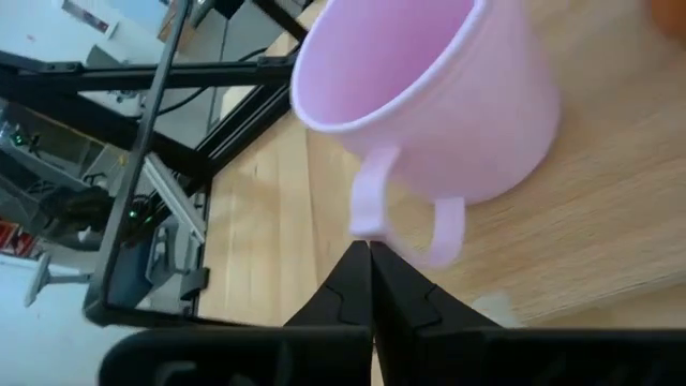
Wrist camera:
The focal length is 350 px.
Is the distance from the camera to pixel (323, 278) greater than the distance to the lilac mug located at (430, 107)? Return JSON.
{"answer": true}

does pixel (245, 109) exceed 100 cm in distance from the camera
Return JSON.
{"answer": false}

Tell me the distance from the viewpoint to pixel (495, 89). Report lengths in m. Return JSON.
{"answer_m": 0.115}

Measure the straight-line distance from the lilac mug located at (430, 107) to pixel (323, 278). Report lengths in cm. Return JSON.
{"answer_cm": 20.8}

